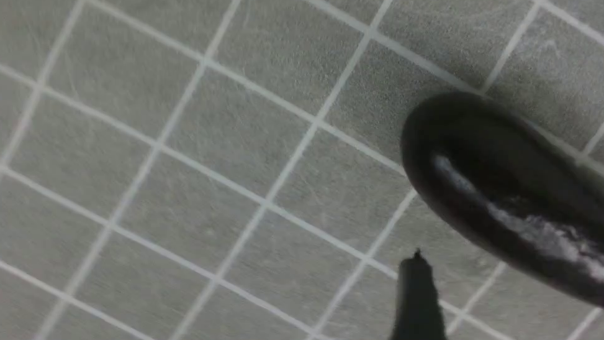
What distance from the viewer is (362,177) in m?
0.219

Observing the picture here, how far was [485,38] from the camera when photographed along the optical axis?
20.6 cm

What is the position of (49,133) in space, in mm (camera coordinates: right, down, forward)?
(-96, -14, 216)

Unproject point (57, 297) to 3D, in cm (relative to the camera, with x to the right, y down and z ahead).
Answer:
(-9.9, 5.1, 23.1)

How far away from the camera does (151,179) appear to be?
0.720 feet

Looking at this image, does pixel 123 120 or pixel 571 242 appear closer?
pixel 571 242

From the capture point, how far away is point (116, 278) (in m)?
0.229

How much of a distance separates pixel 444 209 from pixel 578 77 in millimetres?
73

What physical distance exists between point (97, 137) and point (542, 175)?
0.161m

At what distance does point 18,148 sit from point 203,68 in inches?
3.05

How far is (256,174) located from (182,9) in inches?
2.62

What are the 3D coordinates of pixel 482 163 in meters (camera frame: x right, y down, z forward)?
(0.060, -0.002, 0.186)

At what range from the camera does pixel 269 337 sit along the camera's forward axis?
9.24 inches

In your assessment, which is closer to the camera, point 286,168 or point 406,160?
point 406,160

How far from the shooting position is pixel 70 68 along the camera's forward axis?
21.0cm

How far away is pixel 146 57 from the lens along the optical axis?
0.686ft

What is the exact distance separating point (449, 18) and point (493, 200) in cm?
6.8

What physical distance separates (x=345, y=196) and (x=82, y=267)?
0.356 feet

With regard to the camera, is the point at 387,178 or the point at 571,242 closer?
the point at 571,242

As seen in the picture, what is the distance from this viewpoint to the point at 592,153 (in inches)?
8.49

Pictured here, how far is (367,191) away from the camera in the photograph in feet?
0.721
